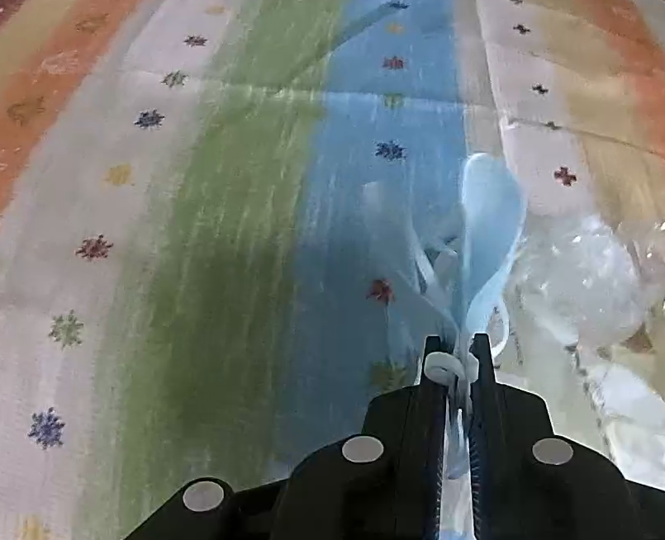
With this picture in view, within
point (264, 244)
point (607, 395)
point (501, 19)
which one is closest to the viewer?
point (607, 395)

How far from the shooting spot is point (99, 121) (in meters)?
0.364

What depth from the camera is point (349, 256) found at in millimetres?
319

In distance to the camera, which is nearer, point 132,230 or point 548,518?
point 548,518

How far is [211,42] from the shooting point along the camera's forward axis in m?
0.430

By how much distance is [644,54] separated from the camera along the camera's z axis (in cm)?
51.0

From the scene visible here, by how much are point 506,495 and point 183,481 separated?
0.205 meters

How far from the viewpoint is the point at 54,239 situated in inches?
11.96

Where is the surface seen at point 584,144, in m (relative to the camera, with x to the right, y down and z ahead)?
(0.218, -0.111, 0.395)

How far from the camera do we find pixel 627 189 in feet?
1.219

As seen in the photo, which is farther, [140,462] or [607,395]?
[140,462]

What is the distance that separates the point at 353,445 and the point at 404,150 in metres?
0.317

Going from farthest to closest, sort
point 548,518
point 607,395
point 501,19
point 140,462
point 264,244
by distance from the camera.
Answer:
point 501,19 → point 264,244 → point 140,462 → point 607,395 → point 548,518

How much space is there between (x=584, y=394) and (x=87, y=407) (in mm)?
249

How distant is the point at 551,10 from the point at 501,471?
62.2cm

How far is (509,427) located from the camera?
3.37 inches

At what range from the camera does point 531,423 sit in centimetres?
8.5

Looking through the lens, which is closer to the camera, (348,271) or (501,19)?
(348,271)

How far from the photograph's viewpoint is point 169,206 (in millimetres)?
327

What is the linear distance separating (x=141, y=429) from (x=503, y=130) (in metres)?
0.349

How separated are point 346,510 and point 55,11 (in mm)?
592

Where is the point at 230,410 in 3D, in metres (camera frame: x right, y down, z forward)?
(-0.056, 0.073, 0.258)

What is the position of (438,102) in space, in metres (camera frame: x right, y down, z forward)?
(0.086, -0.142, 0.406)
